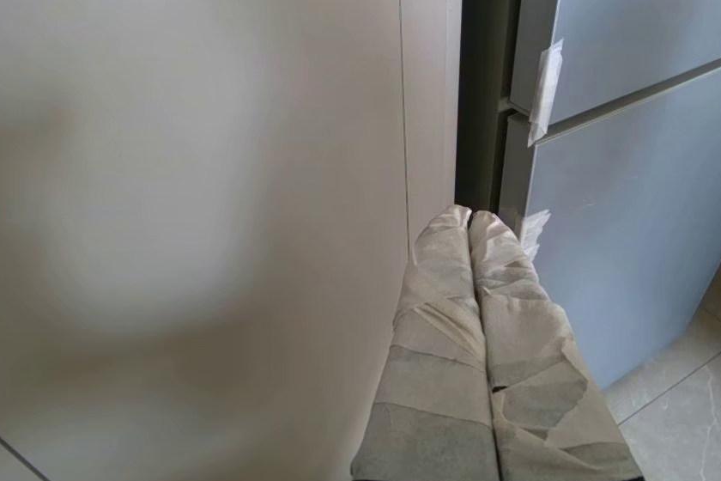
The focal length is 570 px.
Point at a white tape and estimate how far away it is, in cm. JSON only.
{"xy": [553, 54], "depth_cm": 50.5}
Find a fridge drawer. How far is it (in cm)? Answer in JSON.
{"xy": [652, 7], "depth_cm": 54.1}
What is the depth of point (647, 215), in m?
0.80
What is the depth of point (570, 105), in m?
0.56
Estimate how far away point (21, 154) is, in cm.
40.6
